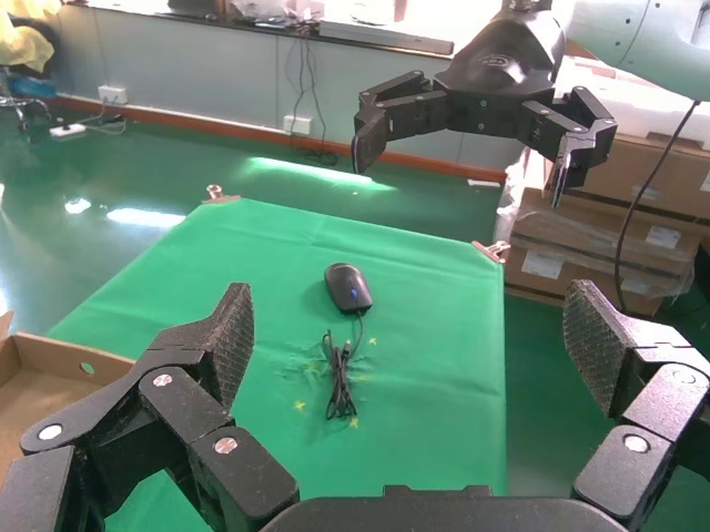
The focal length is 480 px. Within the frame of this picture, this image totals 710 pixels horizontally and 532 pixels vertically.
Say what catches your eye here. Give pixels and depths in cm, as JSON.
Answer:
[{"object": "mouse", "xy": [350, 288], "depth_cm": 71.6}]

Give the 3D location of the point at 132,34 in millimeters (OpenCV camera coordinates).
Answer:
(-1371, -1431, 3055)

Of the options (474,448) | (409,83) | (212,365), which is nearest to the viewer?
(212,365)

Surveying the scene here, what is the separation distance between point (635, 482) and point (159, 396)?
0.293 ft

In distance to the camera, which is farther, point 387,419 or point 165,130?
point 165,130

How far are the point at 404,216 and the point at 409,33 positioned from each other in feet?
3.42

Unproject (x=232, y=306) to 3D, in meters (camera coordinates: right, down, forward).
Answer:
(-0.035, 0.012, 0.141)

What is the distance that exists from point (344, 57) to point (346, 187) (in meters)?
0.78

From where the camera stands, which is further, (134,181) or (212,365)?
(134,181)

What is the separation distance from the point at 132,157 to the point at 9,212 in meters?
0.76

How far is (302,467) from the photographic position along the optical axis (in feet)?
1.61

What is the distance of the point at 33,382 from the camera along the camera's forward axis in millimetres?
559

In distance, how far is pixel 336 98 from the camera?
9.735 ft

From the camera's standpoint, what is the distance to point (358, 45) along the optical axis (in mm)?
2762

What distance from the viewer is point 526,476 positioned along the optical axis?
1301 millimetres

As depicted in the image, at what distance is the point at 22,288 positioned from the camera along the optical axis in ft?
6.13

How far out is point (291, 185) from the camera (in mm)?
2724

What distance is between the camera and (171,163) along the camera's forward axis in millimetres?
2869
